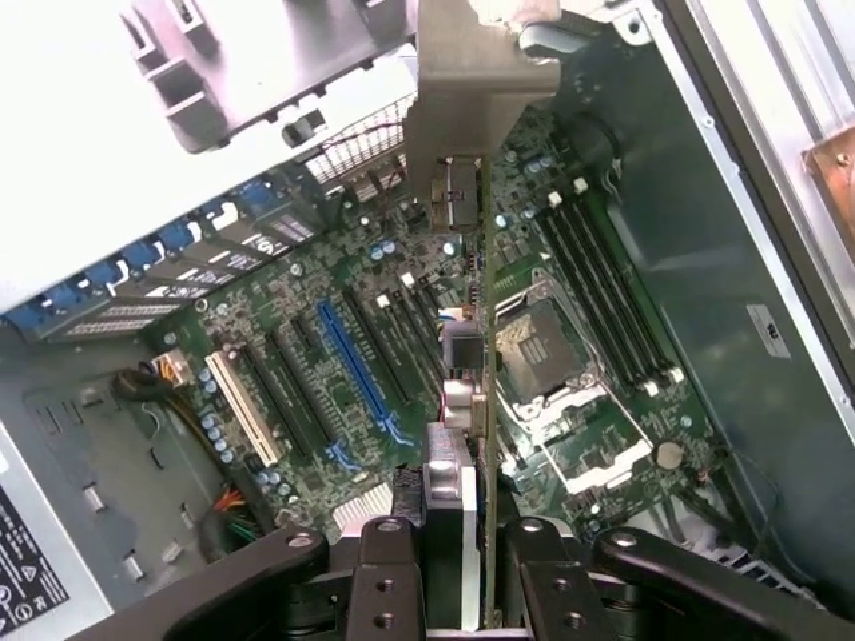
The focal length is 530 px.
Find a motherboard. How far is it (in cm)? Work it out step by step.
Pixel: (315, 359)
Opposite edges: (238, 465), (639, 283)
Apparent size = sqrt((639 - 238)^2 + (465 - 283)^2) = 440 px
True size ≈ 31.2 cm
Depth = focal length * true size / apparent size = 530 * 31.2 / 440 = 37.6 cm
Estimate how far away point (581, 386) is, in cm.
37.1
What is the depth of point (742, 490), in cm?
38.7
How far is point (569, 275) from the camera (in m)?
0.370
